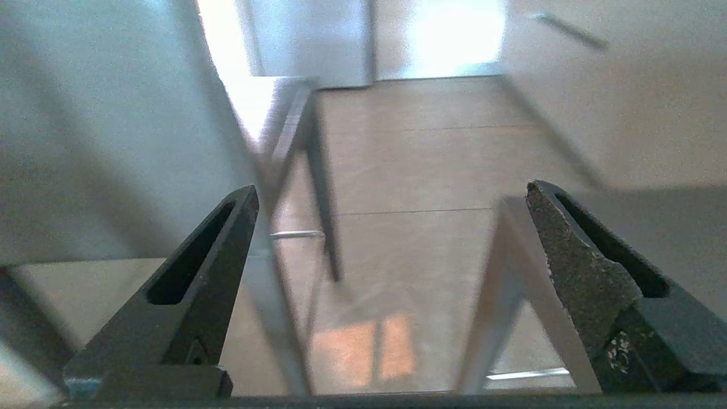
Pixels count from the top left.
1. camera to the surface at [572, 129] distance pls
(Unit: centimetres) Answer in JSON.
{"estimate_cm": 129.3}
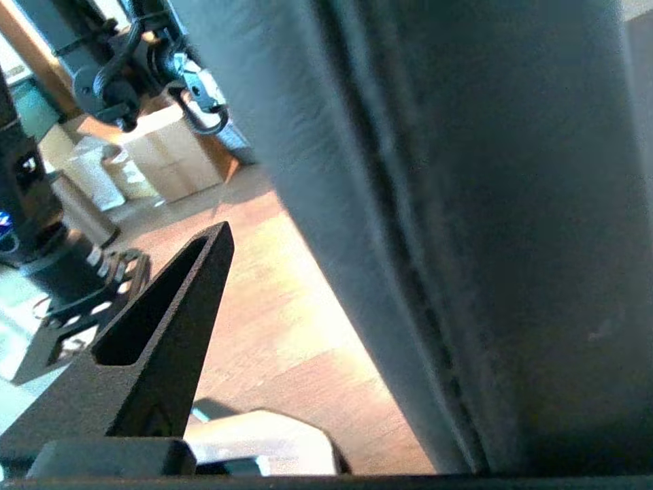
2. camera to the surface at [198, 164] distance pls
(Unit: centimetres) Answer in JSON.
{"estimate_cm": 202.2}
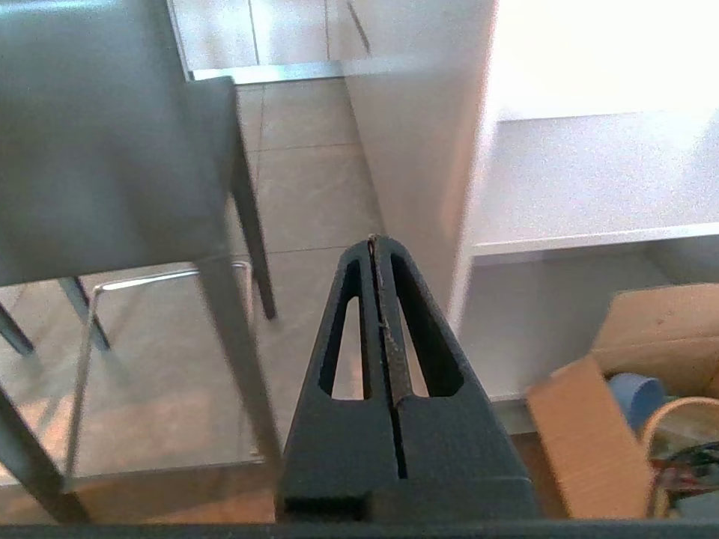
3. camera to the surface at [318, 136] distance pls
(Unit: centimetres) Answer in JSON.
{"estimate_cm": 168.1}
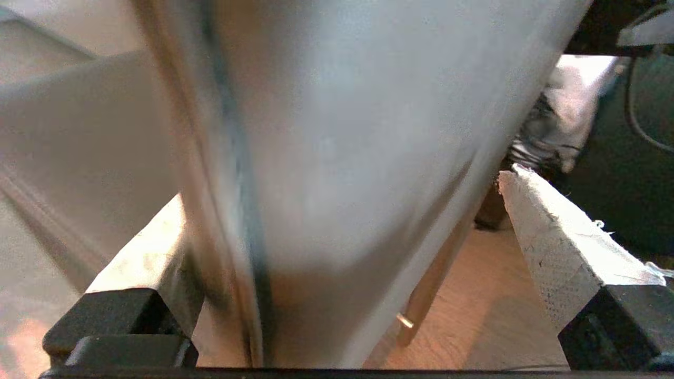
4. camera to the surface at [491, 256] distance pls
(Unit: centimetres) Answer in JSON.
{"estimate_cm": 97.0}
